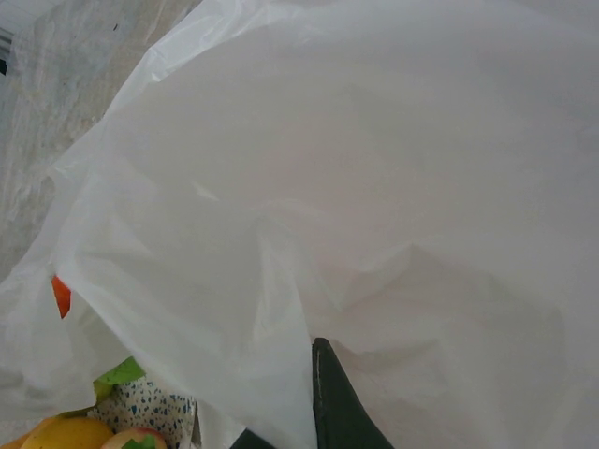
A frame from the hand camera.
shallower of the speckled plate at pixel x=154, y=412 and point x=480, y=366: point x=480, y=366
distance from camera to point x=357, y=372 (cm): 21.5
measured depth of point x=310, y=179 (cm): 24.7
range to point x=41, y=189 (cm): 50.8
front-most of point x=389, y=208, point x=550, y=435: point x=550, y=435
point x=389, y=208–the speckled plate at pixel x=154, y=412 distance (cm): 26.1
measured depth of point x=372, y=367 (cm): 21.3
